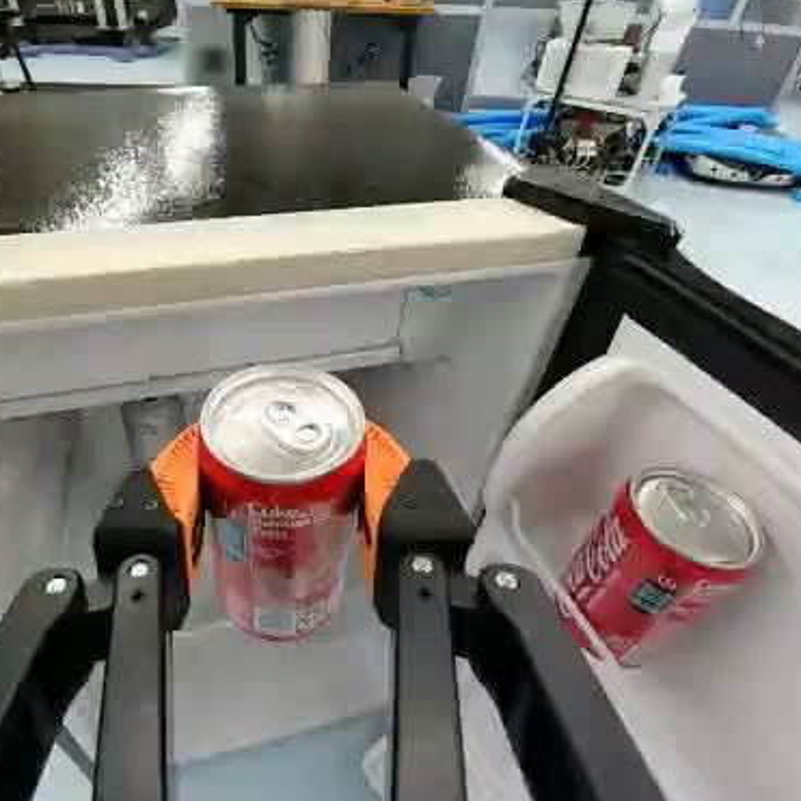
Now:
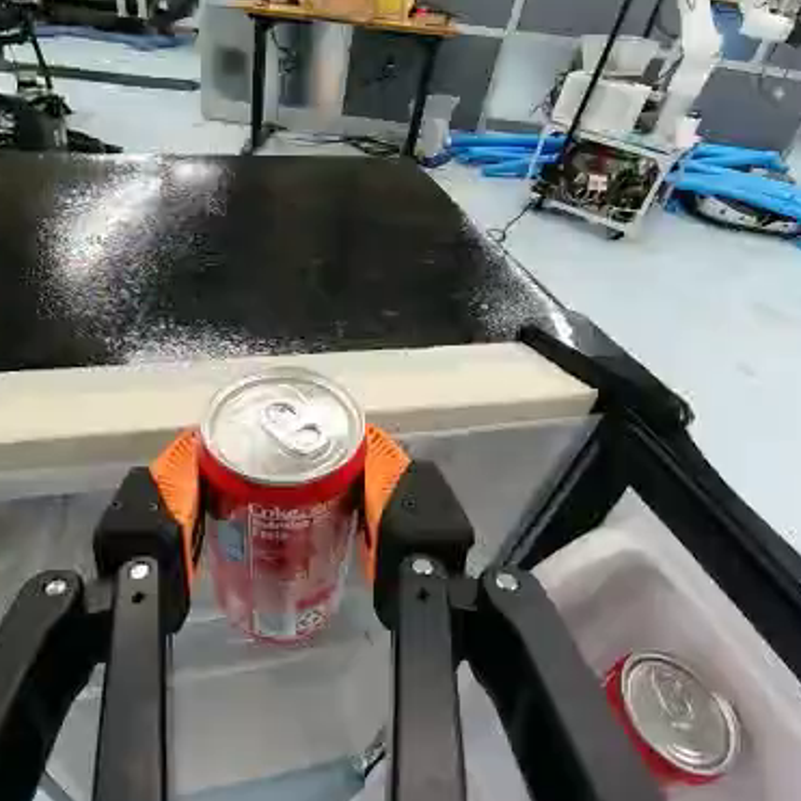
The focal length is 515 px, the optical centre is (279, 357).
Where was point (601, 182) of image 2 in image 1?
[589, 147]
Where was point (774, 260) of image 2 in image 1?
[769, 212]
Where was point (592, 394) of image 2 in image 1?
[579, 230]
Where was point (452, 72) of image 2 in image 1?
[433, 53]
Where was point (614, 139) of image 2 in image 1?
[599, 102]
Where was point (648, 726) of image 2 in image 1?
[666, 532]
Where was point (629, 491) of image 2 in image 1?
[626, 319]
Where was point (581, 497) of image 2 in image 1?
[580, 348]
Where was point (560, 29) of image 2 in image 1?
[537, 3]
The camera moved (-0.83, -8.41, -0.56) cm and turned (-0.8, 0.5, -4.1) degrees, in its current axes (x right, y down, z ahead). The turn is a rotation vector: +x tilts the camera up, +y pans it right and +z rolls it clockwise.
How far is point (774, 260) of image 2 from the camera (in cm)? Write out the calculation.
Match in image 1: (769, 212)
Lens distortion: too large to triangulate
Estimated depth ≈ 241.2 cm
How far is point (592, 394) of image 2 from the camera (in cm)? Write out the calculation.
Match in image 1: (579, 230)
Lens distortion: small
Corrected for the turn = (579, 230) rotated by (0.8, -0.5, 4.1) degrees = (583, 245)
Shift in y = 245 - 394 = -149 px
Pixels from centre = 245 - 357 = -112 px
Depth = (focal length * move down - pixels from centre * move ahead) / shift = (515 * (-8.41) - (-112) * (-0.56)) / (-149) = (-4331.15 - 62.72) / (-149) = -4393.87 / (-149) = 29.5 cm
